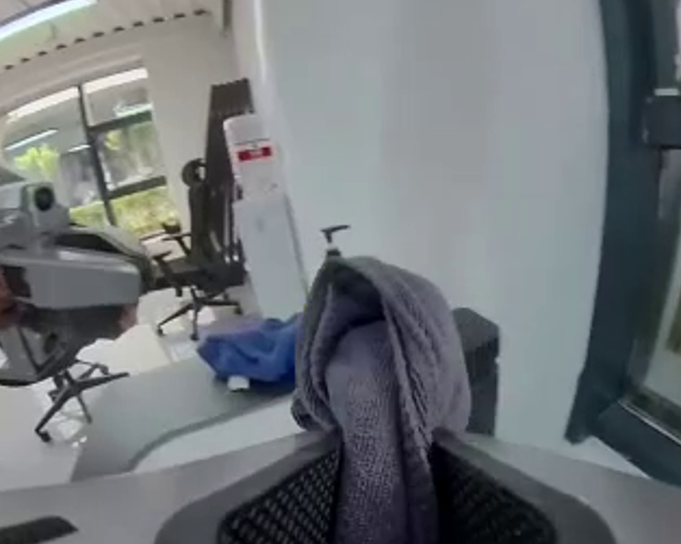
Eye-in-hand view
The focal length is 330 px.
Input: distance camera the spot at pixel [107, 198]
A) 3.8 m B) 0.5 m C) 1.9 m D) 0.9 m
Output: A) 3.8 m
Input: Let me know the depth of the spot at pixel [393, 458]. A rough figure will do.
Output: 0.1 m.
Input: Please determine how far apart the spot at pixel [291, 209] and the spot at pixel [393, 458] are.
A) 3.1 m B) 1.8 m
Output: B) 1.8 m
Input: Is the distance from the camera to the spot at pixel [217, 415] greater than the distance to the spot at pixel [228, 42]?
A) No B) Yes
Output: A) No
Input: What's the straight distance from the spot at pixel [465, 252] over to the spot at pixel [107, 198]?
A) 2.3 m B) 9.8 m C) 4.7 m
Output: C) 4.7 m
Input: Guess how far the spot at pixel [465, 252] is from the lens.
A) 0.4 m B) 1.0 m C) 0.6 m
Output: A) 0.4 m
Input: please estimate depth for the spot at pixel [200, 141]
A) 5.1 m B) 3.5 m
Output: B) 3.5 m
